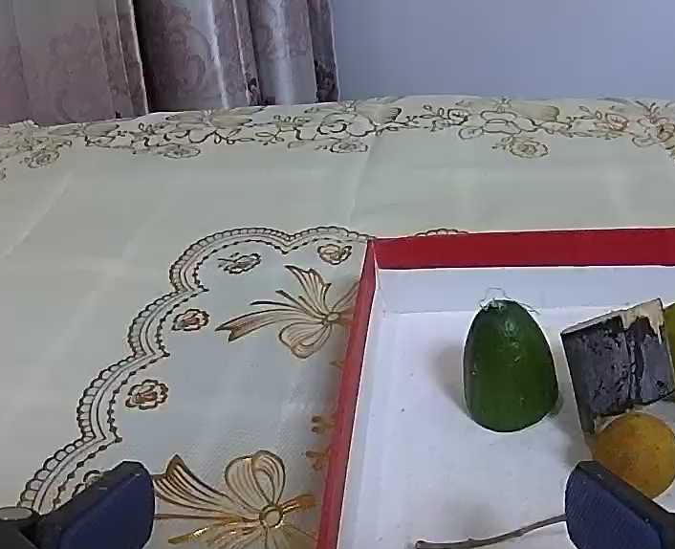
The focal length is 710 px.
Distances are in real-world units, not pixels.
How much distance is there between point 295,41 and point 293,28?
22 mm

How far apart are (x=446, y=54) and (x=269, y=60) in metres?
0.338

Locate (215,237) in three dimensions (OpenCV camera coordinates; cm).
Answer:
(-6.7, -2.1, 39.3)

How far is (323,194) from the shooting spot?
0.424 meters

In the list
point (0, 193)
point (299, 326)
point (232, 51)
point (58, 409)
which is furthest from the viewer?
point (232, 51)

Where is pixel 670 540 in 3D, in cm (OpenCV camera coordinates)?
(4.9, 3.9, 9.1)

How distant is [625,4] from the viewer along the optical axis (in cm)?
103.6

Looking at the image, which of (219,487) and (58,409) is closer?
(219,487)

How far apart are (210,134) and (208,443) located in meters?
0.341

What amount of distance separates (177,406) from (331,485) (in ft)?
0.338

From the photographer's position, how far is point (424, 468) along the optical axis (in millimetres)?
227

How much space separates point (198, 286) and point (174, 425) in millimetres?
104

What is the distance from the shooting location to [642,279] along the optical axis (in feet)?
0.950

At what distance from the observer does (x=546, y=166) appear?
1.432 ft

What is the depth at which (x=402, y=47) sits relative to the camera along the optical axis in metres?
1.249

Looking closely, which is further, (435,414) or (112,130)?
(112,130)

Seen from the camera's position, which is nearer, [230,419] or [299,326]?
[230,419]

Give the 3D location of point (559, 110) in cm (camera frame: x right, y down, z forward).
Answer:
(17.0, -12.7, 52.3)

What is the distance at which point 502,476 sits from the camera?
0.219 meters

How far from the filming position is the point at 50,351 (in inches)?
12.13

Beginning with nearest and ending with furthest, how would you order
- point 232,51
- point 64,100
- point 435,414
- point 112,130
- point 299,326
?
point 435,414, point 299,326, point 112,130, point 64,100, point 232,51

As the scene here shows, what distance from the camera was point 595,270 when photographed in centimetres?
29.1

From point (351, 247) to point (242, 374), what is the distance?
109 millimetres
